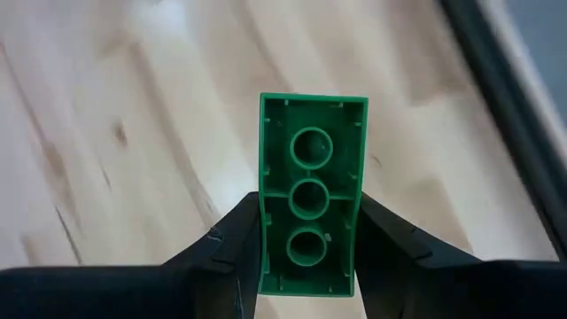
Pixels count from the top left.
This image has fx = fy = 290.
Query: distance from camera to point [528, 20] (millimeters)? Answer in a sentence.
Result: I'd say 216 mm.
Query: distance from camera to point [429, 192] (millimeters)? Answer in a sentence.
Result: I'd say 221 mm.
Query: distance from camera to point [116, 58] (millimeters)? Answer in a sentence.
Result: I'd say 248 mm.
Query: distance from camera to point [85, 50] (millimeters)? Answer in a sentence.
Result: I'd say 251 mm.
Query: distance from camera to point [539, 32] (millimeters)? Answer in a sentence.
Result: I'd say 215 mm.
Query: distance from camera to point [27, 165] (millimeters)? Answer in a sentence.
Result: I'd say 256 mm.
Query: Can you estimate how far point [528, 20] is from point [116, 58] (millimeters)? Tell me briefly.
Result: roughly 332 mm
